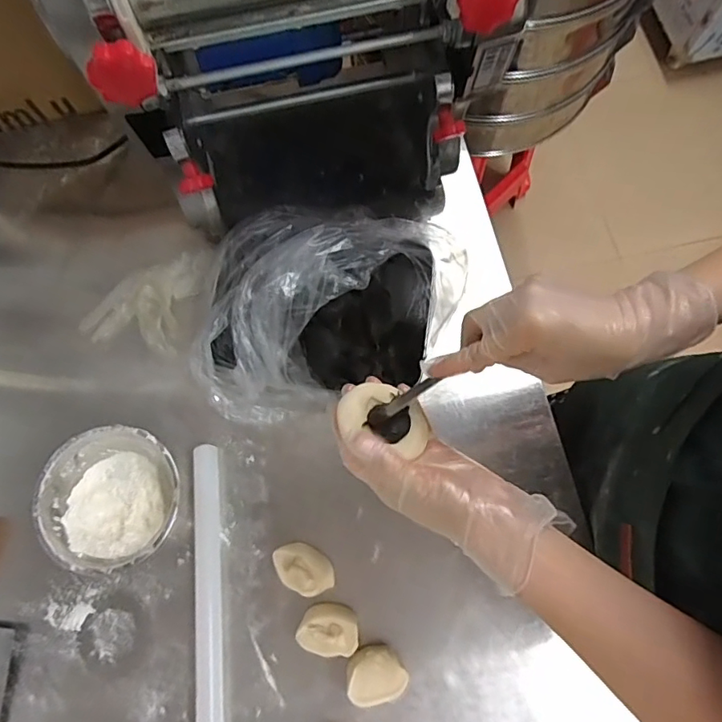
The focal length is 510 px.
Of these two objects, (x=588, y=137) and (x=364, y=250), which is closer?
(x=364, y=250)

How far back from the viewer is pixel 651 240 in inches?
57.46

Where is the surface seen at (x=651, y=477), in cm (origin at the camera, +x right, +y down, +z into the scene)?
(25.9, 10.4, 45.5)

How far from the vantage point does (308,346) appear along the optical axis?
1.780 ft

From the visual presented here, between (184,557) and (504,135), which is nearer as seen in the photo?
(184,557)

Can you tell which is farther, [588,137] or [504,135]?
[588,137]

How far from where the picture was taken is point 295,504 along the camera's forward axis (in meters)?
0.585

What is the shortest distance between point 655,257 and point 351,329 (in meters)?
1.260

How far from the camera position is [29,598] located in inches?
21.66

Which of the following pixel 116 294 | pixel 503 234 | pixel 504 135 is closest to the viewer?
pixel 116 294

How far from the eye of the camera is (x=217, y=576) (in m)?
0.556

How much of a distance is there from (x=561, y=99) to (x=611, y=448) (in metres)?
0.640

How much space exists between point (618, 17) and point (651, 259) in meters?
0.849

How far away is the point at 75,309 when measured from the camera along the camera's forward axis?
3.147 feet

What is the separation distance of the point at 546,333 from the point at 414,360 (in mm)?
248

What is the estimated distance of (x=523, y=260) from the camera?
4.671ft

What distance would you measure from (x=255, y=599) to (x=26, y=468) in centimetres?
40.0

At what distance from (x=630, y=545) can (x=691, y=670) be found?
147mm

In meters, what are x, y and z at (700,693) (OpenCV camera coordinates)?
(0.205, 0.201, 0.308)

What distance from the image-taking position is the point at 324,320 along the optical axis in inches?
21.28

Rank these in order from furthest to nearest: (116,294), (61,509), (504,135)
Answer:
(504,135), (116,294), (61,509)

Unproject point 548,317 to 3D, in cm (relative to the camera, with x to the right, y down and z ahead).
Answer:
(12.6, -2.9, 34.2)

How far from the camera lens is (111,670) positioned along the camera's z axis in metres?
0.536
